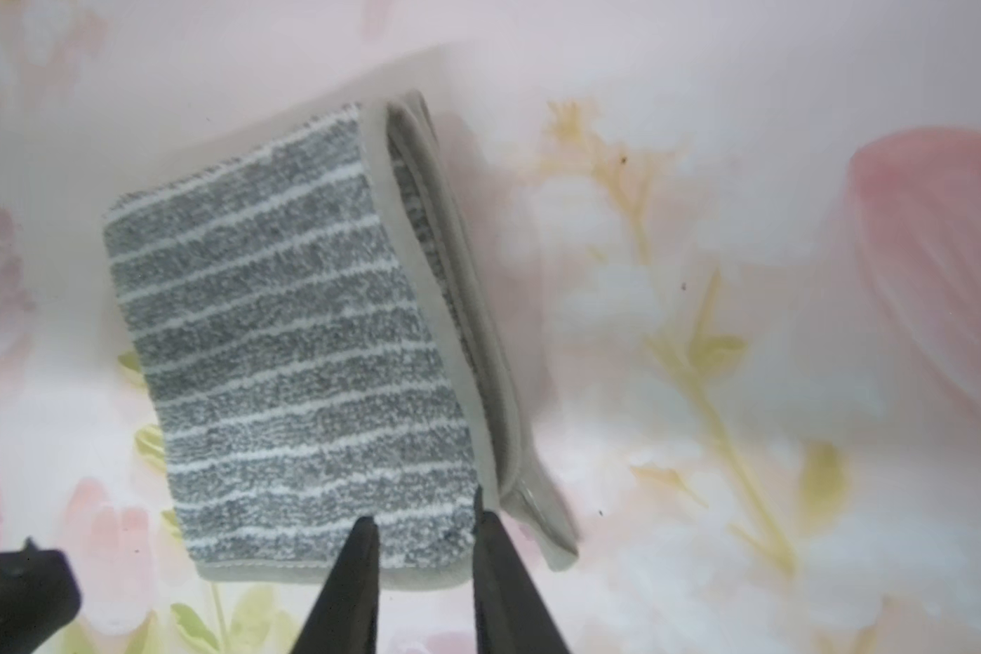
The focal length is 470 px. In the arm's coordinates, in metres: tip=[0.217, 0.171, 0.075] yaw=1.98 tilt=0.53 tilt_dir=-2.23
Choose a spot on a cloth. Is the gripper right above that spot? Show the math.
Cloth: pixel (295, 271)
Spot straight below the gripper: (473, 443)
Offset right in the picture ≈ -0.059 m
Offset up in the picture ≈ 0.051 m
Picture right, in the arm's axes = (cos(yaw), sin(yaw)) = (cos(1.98), sin(1.98)) = (-0.398, 0.917)
Picture up, in the arm's axes = (-sin(yaw), cos(yaw)) = (-0.917, -0.398)
Move = offset right · picture right + offset up · picture up = -0.059 · (-0.398, 0.917) + 0.051 · (-0.917, -0.398) = (-0.023, -0.074) m
Goal = tip + move = (0.217, 0.171) + (-0.023, -0.074) = (0.194, 0.097) m
Length of the move = √((-0.023)² + (-0.074)²) = 0.077 m
Lined up (within 0.02 m)? 0.077 ≥ 0.02, so no
